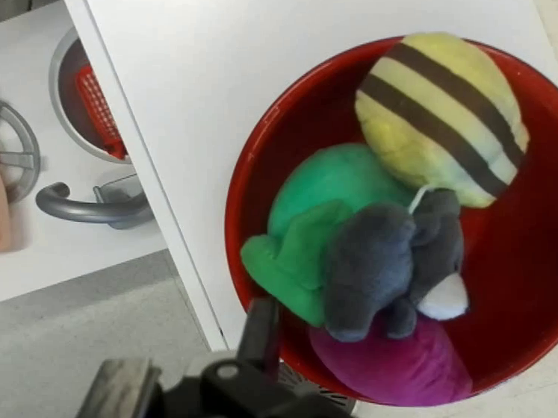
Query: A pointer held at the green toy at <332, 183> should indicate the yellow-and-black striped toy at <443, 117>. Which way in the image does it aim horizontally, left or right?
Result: Right.
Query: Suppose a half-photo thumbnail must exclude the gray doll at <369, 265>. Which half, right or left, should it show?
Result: Left.
